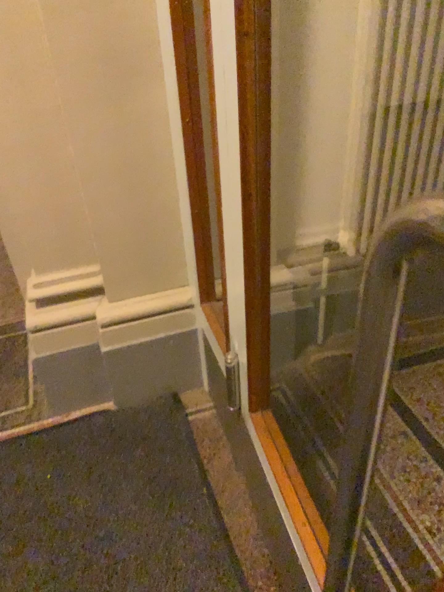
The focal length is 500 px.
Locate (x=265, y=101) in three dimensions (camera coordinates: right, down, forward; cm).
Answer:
(7, -31, 81)

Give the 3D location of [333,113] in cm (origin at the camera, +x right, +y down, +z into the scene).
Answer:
(36, -57, 162)

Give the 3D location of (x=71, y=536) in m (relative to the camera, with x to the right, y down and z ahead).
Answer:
(-0.42, 0.70, 1.40)

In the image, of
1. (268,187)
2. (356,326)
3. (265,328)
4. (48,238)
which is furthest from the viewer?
(356,326)

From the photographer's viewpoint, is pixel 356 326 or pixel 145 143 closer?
pixel 145 143

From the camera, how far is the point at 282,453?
1.11m

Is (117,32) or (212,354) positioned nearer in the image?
(117,32)

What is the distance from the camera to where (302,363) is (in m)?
1.93

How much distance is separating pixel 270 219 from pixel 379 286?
1.51 ft

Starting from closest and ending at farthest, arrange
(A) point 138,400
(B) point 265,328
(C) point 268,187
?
(C) point 268,187 → (B) point 265,328 → (A) point 138,400

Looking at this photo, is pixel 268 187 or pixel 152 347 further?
pixel 152 347

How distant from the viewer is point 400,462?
5.14 feet

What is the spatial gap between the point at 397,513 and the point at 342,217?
99cm

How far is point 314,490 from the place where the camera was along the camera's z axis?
5.07 feet

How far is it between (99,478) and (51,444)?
0.24 metres

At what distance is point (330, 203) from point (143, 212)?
697 millimetres

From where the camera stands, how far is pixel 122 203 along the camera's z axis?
1438 mm

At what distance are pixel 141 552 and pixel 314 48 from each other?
1.53 m

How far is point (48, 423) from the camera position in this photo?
1736 millimetres

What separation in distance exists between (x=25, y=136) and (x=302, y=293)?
3.60ft

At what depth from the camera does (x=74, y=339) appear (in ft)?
5.37

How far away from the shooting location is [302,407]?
1.78m

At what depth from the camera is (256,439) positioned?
46.3 inches
